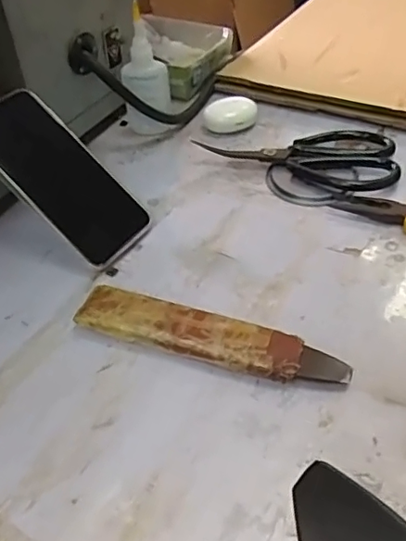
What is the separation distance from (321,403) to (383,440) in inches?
1.58

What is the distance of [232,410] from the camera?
346 millimetres

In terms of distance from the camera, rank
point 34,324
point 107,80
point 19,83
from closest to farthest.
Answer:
point 34,324
point 19,83
point 107,80

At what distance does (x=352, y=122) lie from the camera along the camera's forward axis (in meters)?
0.564

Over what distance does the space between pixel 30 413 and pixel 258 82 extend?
428 mm

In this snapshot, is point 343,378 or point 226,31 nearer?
point 343,378

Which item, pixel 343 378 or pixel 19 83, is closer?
pixel 343 378

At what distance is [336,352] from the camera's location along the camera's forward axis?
1.206ft

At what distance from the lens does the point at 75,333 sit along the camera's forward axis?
39.5cm

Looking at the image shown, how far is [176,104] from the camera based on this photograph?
62.0 centimetres

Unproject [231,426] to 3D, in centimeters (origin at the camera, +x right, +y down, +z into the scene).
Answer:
(1.7, 9.6, 33.9)

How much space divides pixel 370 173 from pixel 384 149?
33mm

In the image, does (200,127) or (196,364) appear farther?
(200,127)

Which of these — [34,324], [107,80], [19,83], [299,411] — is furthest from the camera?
[107,80]

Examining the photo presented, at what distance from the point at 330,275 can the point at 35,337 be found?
0.226 metres

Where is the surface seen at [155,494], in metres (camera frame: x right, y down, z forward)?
(-0.027, 0.126, 0.311)

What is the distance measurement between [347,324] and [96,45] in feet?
1.195

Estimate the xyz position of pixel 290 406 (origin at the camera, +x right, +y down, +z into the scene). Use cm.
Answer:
(5.4, 8.4, 34.6)

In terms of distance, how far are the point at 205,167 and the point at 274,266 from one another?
0.154 metres

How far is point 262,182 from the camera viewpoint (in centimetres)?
50.8

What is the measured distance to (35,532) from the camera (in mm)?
299

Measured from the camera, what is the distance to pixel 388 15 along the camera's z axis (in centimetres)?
72.6

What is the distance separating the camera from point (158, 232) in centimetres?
46.9
